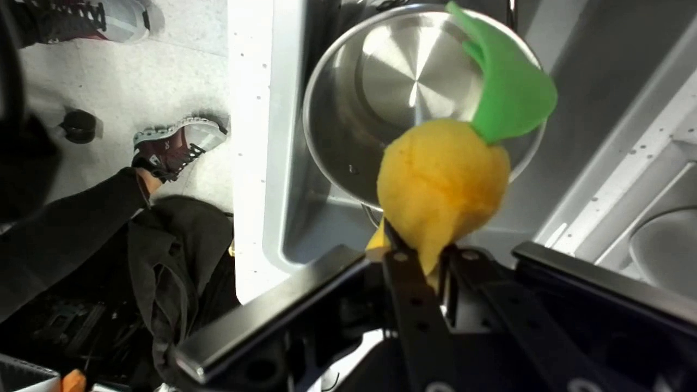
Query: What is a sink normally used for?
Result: Washing things with water
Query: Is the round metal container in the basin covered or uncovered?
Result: It is uncovered, with its inside visible.
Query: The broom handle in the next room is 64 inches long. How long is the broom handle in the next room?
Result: 64 inches
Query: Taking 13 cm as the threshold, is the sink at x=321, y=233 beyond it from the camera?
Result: Yes
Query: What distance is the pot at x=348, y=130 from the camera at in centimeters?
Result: 24.3
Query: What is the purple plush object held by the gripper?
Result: It isn't purple; the plush object is yellow-orange with a green part.
